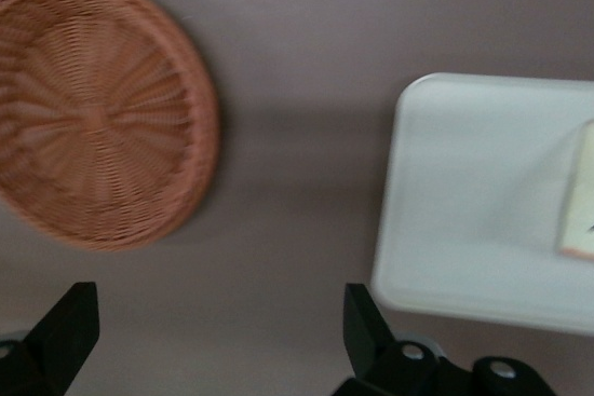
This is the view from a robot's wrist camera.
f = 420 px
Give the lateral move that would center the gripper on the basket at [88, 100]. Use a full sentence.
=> Centering the tool tip on the basket at [88, 100] calls for a sideways translation of 0.177 m to the left.
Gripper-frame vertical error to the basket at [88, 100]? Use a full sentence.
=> In the tool frame, the up-or-down offset from the tool line to the basket at [88, 100] is 0.060 m up.
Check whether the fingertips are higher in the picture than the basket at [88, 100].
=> No.
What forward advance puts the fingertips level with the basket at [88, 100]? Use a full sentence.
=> Measured along the approach axis, the fingertips are short of the basket at [88, 100] by 0.329 m.
